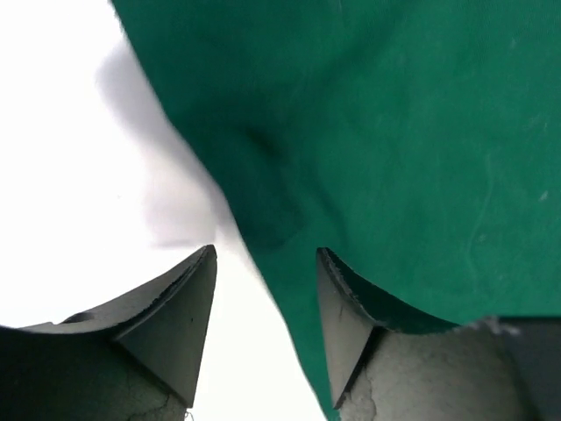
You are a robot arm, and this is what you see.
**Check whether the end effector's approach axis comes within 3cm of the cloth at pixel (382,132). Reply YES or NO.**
NO

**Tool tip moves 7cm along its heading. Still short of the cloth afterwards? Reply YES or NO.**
NO

